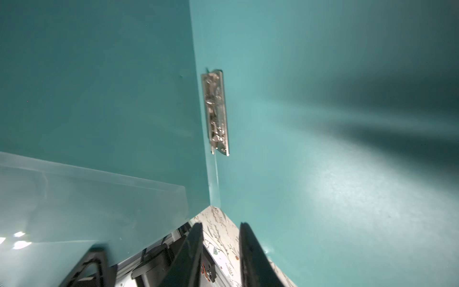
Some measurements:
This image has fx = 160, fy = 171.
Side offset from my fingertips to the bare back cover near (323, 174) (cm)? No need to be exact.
Right 7 centimeters
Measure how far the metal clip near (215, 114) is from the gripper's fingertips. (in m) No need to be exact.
Approx. 0.12 meters
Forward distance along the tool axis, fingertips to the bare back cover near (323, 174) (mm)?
Approx. 27 millimeters
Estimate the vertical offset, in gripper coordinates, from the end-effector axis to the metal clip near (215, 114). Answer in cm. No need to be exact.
Up 3 centimeters
